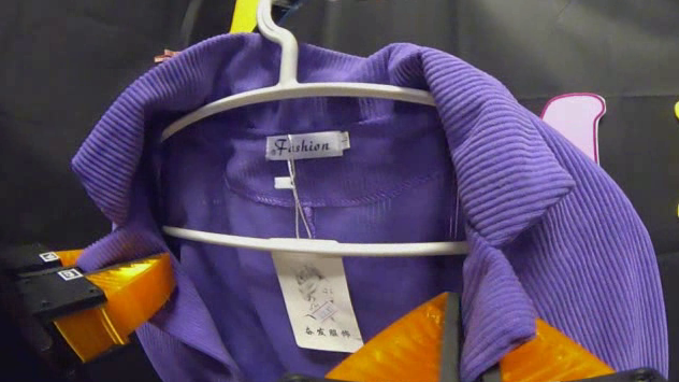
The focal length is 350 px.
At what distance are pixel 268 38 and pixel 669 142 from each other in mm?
708

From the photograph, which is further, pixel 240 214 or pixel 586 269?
pixel 240 214

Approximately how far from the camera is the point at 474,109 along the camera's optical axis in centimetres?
12.6

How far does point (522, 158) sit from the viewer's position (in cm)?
11.0

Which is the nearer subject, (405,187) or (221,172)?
(405,187)

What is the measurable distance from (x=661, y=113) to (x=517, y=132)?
63.3 centimetres

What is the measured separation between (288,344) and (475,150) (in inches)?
7.69

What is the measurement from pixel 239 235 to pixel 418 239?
0.396 feet

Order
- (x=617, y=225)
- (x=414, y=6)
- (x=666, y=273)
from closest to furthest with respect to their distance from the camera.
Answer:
(x=617, y=225) → (x=666, y=273) → (x=414, y=6)

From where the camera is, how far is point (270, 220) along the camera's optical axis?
8.42 inches

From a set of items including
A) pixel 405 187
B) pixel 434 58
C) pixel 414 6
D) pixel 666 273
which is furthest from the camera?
pixel 414 6

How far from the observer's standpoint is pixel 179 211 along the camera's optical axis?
0.235 metres

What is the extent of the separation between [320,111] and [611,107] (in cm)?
60.4

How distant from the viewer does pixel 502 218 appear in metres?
0.113

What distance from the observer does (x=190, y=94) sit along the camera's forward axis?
197 mm

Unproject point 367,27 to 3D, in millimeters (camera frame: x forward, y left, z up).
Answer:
(729, -44, 430)

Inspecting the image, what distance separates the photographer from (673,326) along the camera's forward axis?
1.435 ft

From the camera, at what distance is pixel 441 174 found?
0.170 metres

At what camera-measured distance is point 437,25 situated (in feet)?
2.123

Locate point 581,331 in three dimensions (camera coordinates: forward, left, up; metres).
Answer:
(0.104, -0.088, -0.071)

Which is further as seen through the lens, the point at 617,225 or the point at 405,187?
the point at 405,187

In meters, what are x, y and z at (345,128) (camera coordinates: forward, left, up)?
(0.188, -0.003, 0.038)

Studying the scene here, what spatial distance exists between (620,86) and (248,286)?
703mm
